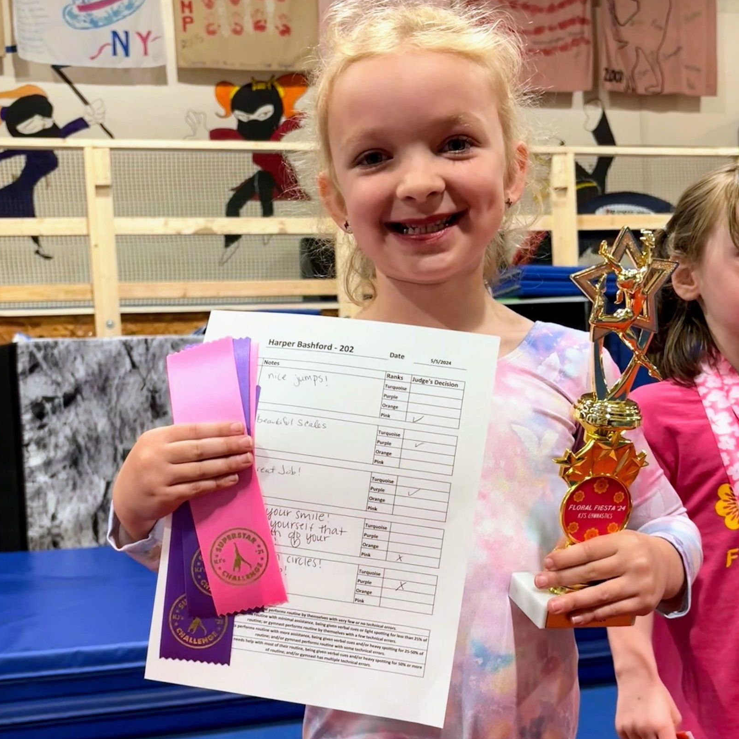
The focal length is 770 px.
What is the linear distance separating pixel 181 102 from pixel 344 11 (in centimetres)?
323

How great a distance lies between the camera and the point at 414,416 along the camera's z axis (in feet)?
1.96

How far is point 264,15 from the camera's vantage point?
3.61 m

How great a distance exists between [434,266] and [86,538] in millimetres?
1781

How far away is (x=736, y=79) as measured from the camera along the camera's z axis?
14.1ft

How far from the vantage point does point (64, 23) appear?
3.49m

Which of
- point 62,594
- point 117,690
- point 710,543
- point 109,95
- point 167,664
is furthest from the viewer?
point 109,95

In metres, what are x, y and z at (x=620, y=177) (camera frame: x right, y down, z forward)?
(1.35, -1.03, 4.09)

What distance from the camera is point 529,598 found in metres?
0.57

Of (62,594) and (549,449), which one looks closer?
(549,449)

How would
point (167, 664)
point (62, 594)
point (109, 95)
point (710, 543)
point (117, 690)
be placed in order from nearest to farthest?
point (167, 664), point (710, 543), point (117, 690), point (62, 594), point (109, 95)

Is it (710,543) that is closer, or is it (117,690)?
(710,543)

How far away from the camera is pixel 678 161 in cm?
400

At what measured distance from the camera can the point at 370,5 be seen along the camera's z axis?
80 cm

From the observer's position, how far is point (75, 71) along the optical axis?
11.8 feet

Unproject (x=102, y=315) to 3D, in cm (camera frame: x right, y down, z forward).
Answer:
(-104, -21, 300)

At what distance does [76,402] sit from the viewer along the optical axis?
213 cm

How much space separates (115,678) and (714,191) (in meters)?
1.27

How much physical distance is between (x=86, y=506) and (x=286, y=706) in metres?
0.94

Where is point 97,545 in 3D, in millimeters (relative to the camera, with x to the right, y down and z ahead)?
(-742, 480, 2114)

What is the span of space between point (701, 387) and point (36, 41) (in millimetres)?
3515

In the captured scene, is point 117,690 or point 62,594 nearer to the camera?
point 117,690

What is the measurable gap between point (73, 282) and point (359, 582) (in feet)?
10.7
